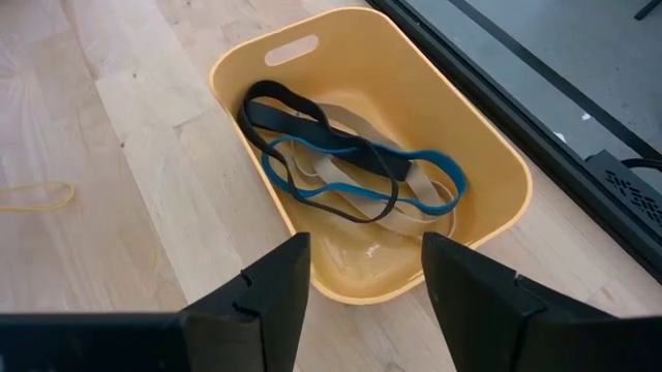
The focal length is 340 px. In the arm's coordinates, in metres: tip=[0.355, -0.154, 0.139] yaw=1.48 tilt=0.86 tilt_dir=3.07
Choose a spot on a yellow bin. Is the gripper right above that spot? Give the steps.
Yellow bin: pixel (366, 72)
Going straight down, the gripper lands at: (353, 311)
Offset right in the picture ≈ 0.016 m
Offset up in the picture ≈ 0.194 m
Picture right, in the arm's axes = (cos(yaw), sin(yaw)) = (cos(1.48), sin(1.48)) = (0.091, 0.996)
Picture up, in the arm's axes = (-sin(yaw), cos(yaw)) = (-0.996, 0.091)
Move = offset right · picture right + offset up · picture up = 0.016 · (0.091, 0.996) + 0.194 · (-0.996, 0.091) = (-0.192, 0.034) m
New position = tip + move = (0.355, -0.154) + (-0.192, 0.034) = (0.163, -0.120) m
Length of the move = √((-0.192)² + 0.034²) = 0.195 m
Lined up (within 0.02 m)? 0.195 ≥ 0.02, so no
